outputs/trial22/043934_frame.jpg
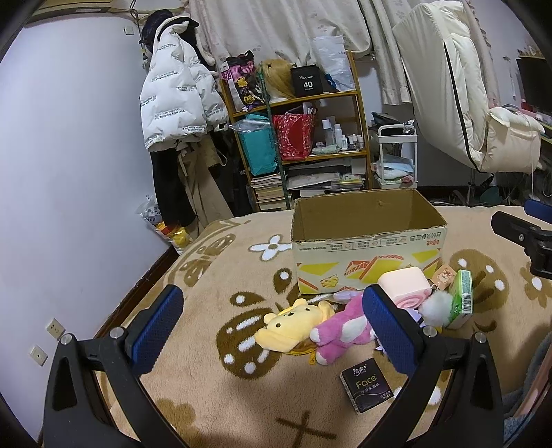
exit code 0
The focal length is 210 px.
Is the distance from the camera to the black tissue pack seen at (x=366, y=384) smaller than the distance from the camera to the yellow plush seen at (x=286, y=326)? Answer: Yes
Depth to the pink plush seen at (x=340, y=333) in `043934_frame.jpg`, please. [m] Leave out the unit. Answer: 0.224
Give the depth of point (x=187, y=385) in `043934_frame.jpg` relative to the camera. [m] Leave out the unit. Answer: 0.227
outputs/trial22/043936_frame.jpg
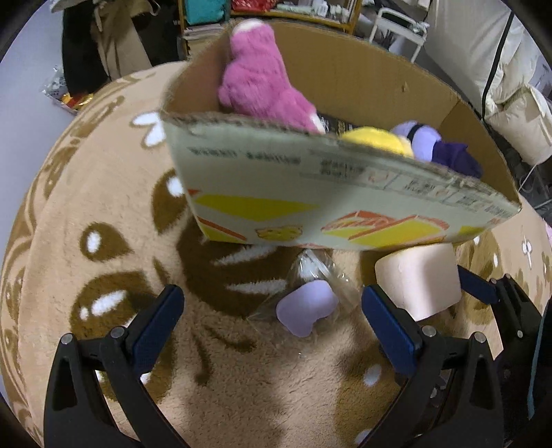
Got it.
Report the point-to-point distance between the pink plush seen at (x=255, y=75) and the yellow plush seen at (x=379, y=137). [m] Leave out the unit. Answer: 0.090
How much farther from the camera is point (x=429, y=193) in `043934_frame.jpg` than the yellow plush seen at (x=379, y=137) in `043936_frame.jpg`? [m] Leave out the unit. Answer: 1.073
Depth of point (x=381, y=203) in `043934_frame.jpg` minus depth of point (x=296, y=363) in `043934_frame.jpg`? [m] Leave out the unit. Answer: 0.134
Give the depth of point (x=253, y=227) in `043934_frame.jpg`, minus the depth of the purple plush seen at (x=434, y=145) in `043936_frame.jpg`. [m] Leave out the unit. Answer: 0.455
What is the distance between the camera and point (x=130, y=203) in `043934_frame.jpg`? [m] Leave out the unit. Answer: 1.025
